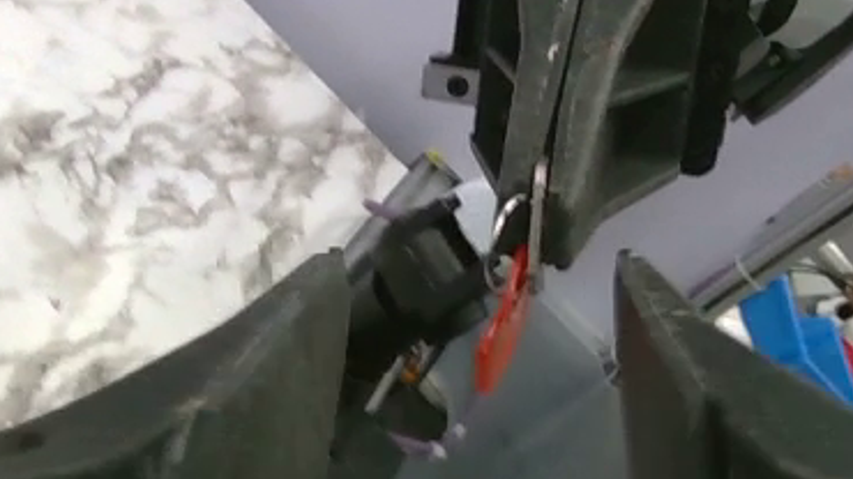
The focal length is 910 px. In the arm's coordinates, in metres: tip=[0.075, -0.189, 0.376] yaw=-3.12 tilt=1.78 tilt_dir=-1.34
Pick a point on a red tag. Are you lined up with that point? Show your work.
Red tag: pixel (515, 295)
Where the gripper would land if lowered vertically: below the picture
Gap right in the picture ≈ 0.007 m
Gap up in the picture ≈ -0.001 m
Picture right, in the arm's axes = (cos(yaw), sin(yaw)) = (cos(-3.12), sin(-3.12)) = (-1.000, -0.022)
Picture up, in the arm's axes = (-sin(yaw), cos(yaw)) = (0.022, -1.000)
Move = gap right * picture right + gap up * picture up = 0.007 * (-1.000, -0.022) + (-0.001) * (0.022, -1.000) = (-0.007, 0.001) m
Target = tip + move = (0.075, -0.189) + (-0.007, 0.001) = (0.068, -0.188) m
Length of the move = sqrt((-0.007)^2 + 0.001^2) = 0.007 m
Lined up (within 0.02 m)? 0.007 < 0.02, so yes
